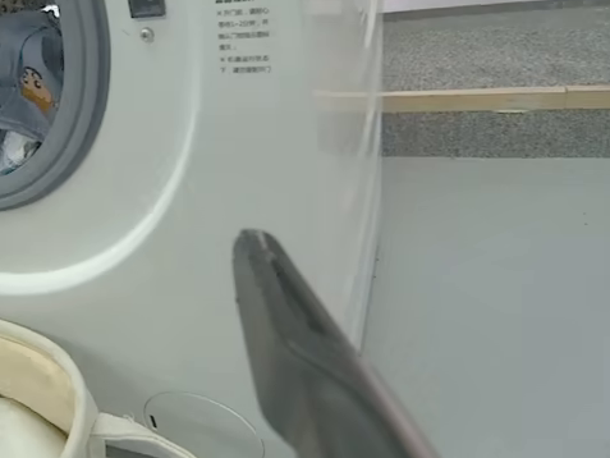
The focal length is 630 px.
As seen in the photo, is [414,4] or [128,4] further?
[414,4]

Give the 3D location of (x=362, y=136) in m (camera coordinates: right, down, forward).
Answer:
(0.052, -0.090, 0.648)

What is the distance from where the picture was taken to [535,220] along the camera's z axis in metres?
1.018

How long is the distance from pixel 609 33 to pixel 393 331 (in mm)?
710

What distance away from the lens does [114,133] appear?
0.441m

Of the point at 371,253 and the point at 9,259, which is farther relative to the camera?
the point at 371,253

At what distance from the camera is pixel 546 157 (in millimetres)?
1143

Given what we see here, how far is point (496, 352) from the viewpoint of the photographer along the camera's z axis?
819 mm

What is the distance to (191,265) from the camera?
1.555 ft

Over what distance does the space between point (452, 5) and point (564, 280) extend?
0.607m

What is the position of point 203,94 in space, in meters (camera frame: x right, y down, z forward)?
(-0.061, -0.083, 0.386)

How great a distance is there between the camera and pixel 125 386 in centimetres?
57.7

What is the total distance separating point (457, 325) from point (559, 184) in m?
0.352

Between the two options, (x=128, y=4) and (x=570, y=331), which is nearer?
(x=128, y=4)

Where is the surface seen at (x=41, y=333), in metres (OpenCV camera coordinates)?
(-0.240, 0.101, 0.556)

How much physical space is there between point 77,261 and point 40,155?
10.5 centimetres

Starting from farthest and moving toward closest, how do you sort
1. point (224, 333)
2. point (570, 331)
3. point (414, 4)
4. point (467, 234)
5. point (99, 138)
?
point (414, 4) > point (467, 234) > point (570, 331) > point (224, 333) > point (99, 138)

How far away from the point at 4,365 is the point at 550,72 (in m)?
0.938

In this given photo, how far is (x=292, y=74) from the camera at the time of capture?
1.225 feet

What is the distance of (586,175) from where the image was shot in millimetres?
1102

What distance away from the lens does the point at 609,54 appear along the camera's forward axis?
3.779ft

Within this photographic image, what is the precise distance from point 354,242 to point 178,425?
0.237 metres

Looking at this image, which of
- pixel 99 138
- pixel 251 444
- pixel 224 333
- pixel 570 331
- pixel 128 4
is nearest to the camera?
pixel 128 4
